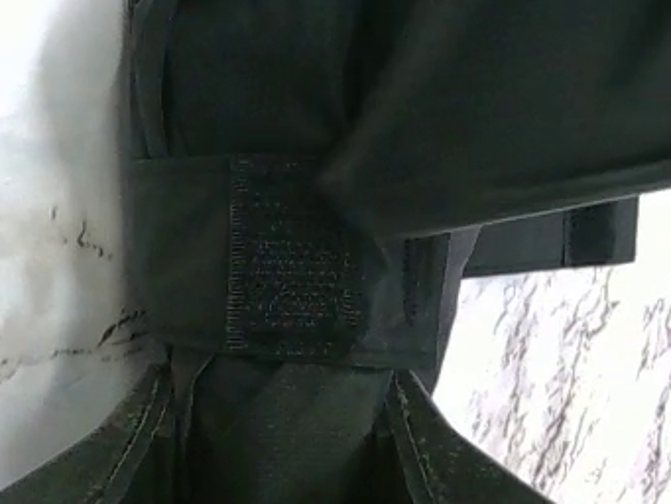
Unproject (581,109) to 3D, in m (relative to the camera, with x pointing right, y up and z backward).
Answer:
(0.028, 0.016, -0.089)

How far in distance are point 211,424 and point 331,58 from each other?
0.056 metres

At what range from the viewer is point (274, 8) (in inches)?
4.27

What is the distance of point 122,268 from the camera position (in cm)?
15.4

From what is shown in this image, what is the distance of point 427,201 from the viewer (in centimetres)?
10.2

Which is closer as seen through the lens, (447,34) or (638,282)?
(447,34)

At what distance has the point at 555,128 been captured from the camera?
0.299 feet

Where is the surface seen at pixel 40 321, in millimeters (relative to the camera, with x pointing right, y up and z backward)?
(-57, -14, -148)

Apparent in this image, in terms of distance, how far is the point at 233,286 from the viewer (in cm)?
11.1

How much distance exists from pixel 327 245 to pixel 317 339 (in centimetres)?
1.4

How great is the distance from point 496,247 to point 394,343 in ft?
0.295

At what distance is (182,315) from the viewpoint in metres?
0.118

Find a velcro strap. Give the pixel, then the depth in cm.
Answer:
(292, 270), 11.1 cm

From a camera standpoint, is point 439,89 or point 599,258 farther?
point 599,258

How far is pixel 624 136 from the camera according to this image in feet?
0.288

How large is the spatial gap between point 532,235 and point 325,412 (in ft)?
0.360

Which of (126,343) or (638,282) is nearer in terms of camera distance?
(126,343)

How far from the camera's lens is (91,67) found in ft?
0.485

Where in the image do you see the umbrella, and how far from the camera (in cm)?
(272, 24), 10.9 cm
